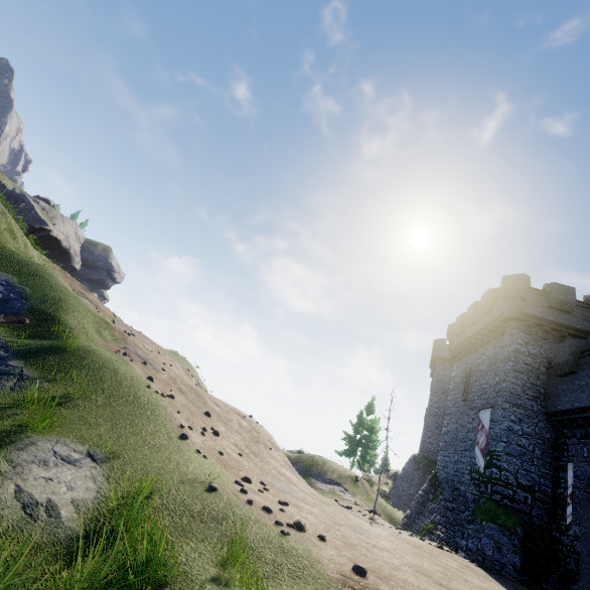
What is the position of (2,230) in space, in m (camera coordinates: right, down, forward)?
(-17.90, -3.99, 19.21)

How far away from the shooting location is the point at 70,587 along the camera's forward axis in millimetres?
3886

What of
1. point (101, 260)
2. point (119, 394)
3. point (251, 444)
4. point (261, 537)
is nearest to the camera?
point (261, 537)

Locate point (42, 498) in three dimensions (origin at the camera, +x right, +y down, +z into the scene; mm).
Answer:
(-4167, 3355, 5341)

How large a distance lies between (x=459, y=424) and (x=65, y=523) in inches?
1039

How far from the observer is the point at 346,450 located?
140 ft

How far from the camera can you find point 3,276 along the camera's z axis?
49.5 feet

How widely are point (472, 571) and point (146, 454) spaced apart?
1285cm

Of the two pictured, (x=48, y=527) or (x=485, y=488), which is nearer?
(x=48, y=527)

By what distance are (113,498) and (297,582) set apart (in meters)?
3.59

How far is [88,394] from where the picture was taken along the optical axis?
31.1 ft

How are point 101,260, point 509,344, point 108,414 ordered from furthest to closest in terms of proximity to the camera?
point 101,260, point 509,344, point 108,414

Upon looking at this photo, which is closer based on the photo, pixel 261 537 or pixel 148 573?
pixel 148 573

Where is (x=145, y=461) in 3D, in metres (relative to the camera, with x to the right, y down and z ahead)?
(-3.57, 3.95, 7.72)

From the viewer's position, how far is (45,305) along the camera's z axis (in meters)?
14.2

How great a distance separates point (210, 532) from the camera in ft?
20.3

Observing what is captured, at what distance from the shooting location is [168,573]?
4.83m

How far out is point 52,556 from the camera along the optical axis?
14.7 ft

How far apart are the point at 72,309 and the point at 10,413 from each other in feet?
31.5

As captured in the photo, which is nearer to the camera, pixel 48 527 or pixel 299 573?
pixel 48 527

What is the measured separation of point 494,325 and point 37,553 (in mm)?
26278

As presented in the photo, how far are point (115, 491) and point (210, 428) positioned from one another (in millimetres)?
7007

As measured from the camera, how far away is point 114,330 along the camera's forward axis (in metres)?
17.2
